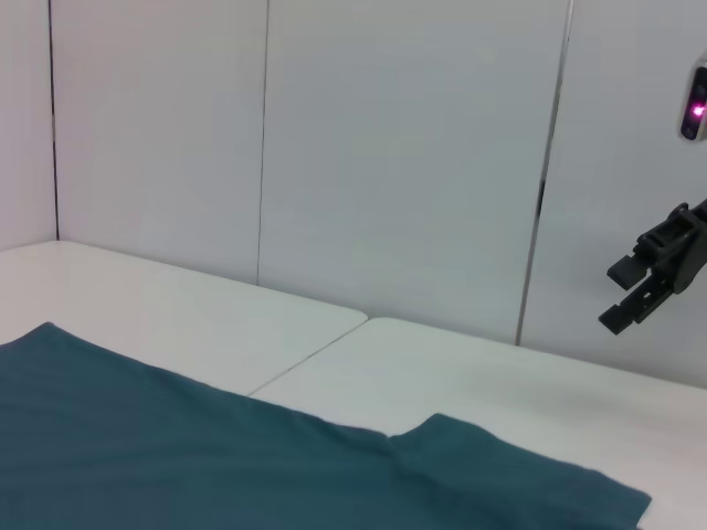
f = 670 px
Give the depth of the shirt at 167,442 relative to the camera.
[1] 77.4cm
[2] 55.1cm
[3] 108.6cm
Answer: [2] 55.1cm
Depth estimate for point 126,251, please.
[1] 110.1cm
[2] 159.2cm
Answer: [1] 110.1cm
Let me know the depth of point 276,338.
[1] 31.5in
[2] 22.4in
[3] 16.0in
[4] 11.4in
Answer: [1] 31.5in
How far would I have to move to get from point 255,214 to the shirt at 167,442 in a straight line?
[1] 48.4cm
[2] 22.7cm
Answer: [1] 48.4cm
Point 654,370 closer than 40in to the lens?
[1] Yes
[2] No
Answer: [1] Yes
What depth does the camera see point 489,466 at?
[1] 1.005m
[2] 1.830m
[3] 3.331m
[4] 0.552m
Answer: [4] 0.552m
